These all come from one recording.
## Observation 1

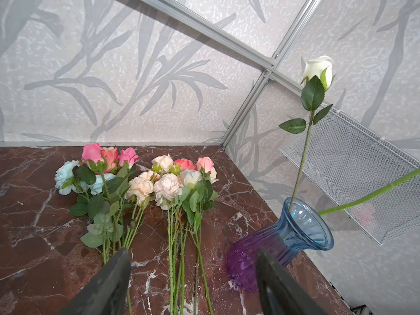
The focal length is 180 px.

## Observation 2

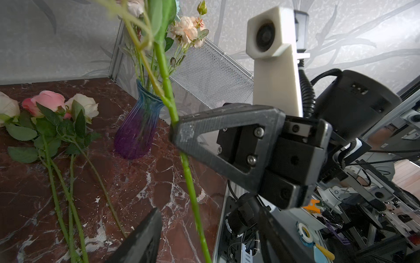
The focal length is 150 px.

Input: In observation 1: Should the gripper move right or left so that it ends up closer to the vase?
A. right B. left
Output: A
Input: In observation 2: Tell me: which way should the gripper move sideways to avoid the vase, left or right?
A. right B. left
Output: A
